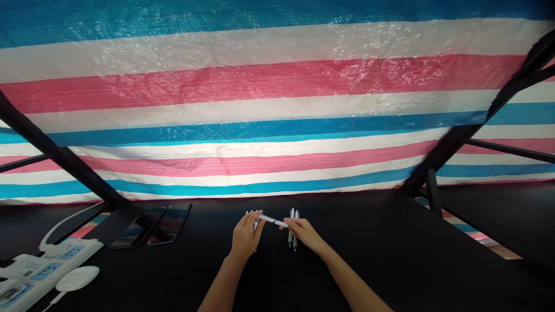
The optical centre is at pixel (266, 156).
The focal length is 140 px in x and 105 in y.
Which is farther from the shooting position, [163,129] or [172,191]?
[172,191]

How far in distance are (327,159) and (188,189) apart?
466mm

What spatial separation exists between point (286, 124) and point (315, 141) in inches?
3.88

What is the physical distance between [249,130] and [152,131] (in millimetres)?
231

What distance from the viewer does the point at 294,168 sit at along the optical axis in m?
0.404

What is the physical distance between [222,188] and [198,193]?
9.6 cm

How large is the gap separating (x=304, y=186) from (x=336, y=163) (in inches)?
6.07

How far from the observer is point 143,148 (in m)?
0.386

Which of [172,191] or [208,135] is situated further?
[172,191]

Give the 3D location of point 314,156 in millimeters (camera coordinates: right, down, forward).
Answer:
(134, -1, 383)

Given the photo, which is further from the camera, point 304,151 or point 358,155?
point 358,155

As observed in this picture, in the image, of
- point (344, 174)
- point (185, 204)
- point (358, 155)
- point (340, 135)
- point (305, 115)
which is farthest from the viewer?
point (185, 204)

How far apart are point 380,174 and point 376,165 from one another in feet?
0.243

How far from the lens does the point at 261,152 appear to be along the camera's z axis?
1.196 ft

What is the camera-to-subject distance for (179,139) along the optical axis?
33.3cm

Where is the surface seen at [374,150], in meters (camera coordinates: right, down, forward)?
(0.315, -0.023, 0.398)

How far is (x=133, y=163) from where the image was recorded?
1.239 feet

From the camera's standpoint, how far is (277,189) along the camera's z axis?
48.6cm

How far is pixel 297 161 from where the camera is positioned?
0.387 m

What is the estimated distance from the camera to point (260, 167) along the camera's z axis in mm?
389

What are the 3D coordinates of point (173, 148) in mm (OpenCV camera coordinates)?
(-259, -30, 380)

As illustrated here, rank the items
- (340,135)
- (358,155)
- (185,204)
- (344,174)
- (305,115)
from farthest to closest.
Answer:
1. (185,204)
2. (344,174)
3. (358,155)
4. (340,135)
5. (305,115)

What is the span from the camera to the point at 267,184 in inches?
17.94
